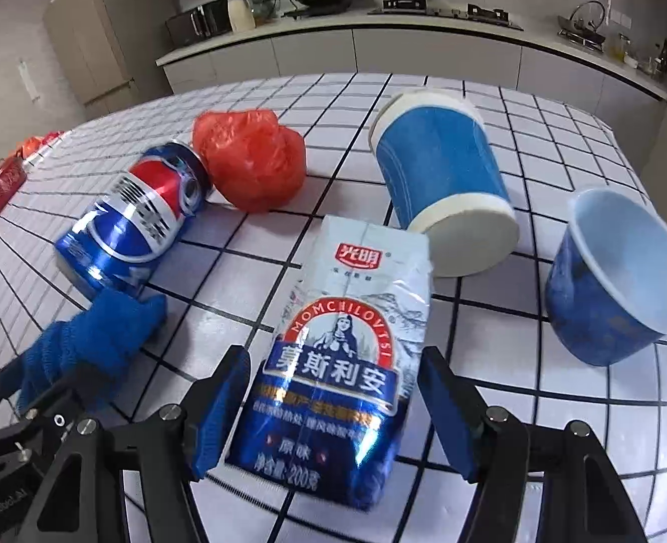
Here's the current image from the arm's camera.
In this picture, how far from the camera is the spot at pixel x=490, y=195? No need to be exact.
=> roughly 11 centimetres
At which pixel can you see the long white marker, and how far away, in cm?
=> The camera can't see the long white marker from here.
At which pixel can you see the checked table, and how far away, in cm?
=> x=571, y=404, 10 centimetres
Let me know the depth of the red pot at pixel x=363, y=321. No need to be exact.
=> I can't find the red pot in this picture.
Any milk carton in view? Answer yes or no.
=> yes
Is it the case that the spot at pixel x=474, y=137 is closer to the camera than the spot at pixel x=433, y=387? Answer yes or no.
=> no
